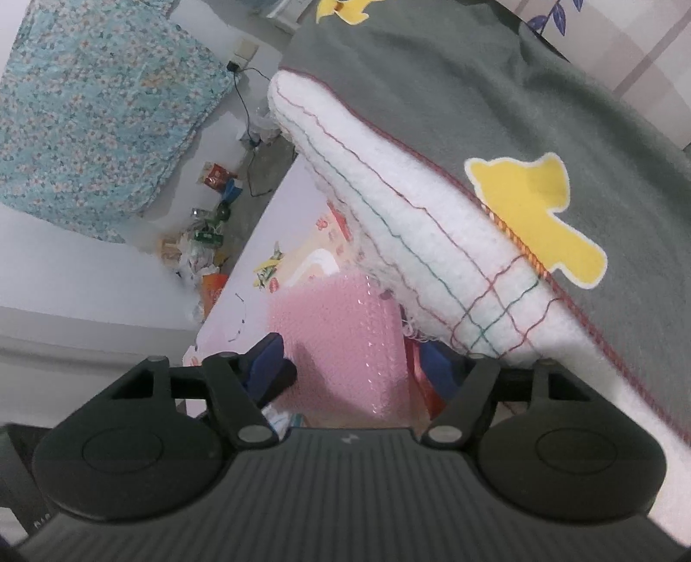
From where the picture was taken, the point at (x=109, y=469) is about 0.039 m away.
From where the picture was taken, the point at (x=213, y=71) is about 1.066 m away.
From where the picture was taken, the point at (x=622, y=319) is about 0.079 m away.
From where the picture was taken, the point at (x=531, y=515) is about 0.035 m away.
From where the picture was taken, the point at (x=583, y=117) is about 0.091 m away.
From where the picture was taken, the point at (x=615, y=238) is about 0.083 m away.
